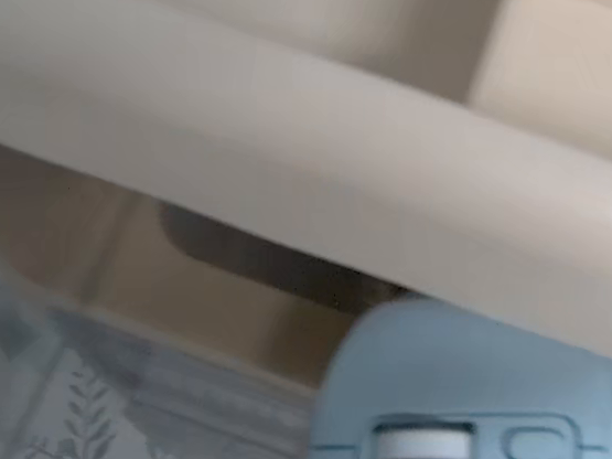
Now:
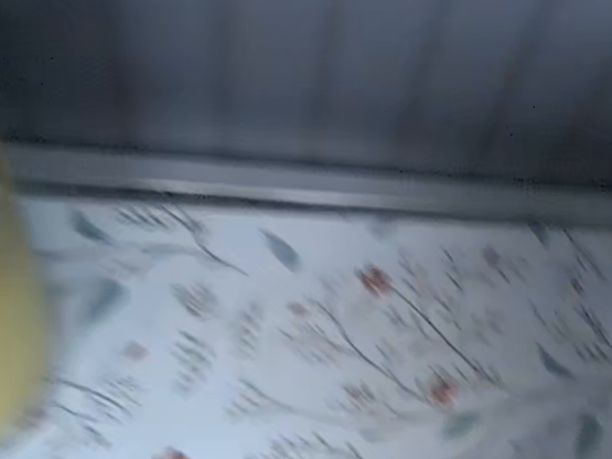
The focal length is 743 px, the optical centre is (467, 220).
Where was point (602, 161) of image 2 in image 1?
out of view
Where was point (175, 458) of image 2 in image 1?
out of view
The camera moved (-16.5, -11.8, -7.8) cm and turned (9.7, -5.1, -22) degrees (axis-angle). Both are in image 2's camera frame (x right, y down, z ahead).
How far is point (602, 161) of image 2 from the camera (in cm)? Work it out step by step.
Match in image 1: out of view, so can't triangulate
Estimated depth ≈ 49.9 cm
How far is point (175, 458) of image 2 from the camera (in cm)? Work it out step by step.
Match in image 1: out of view, so can't triangulate
Estimated depth ≈ 37.3 cm
